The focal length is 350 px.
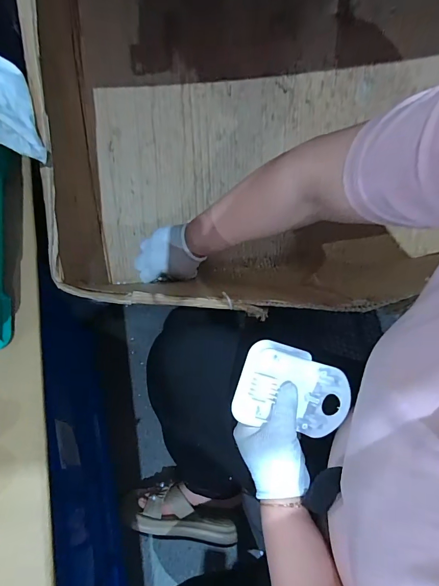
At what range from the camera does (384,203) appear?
338 mm

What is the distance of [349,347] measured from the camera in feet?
1.601

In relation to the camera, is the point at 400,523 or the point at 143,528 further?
the point at 143,528

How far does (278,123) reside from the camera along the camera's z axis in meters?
0.700

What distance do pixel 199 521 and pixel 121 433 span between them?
0.258m

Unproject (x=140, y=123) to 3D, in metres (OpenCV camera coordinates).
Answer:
(-0.136, -0.246, 0.643)

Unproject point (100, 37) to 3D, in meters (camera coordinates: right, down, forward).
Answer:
(-0.219, -0.412, 0.734)

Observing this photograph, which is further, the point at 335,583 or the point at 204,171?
the point at 204,171

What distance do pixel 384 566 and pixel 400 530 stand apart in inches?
1.01

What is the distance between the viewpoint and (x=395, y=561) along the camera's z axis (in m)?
0.195

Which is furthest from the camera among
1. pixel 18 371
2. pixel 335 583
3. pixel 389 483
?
pixel 18 371

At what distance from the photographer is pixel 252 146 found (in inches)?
27.59

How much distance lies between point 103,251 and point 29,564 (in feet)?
1.699

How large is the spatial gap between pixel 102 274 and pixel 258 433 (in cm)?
43.5

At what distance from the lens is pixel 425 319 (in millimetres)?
286

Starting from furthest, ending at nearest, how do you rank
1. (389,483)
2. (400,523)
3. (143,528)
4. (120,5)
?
1. (120,5)
2. (143,528)
3. (389,483)
4. (400,523)

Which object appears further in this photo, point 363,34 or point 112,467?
point 363,34

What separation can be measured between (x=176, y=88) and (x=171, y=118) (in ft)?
0.131

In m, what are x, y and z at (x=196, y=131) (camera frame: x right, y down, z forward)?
(-0.049, -0.240, 0.675)

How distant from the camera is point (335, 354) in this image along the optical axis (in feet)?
1.600

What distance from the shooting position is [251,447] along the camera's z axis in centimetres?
35.2

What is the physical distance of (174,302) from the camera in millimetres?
448

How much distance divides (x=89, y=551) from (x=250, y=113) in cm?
77.0
